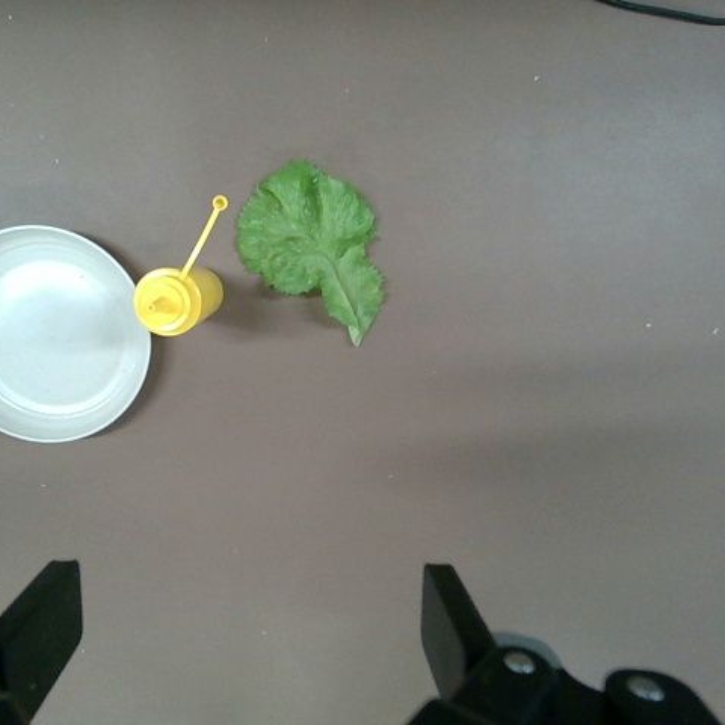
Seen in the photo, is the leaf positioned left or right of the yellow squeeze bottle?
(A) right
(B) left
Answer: (A) right
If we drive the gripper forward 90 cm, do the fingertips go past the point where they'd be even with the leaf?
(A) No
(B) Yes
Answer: (B) Yes
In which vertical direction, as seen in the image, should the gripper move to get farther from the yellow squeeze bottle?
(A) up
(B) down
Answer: (B) down
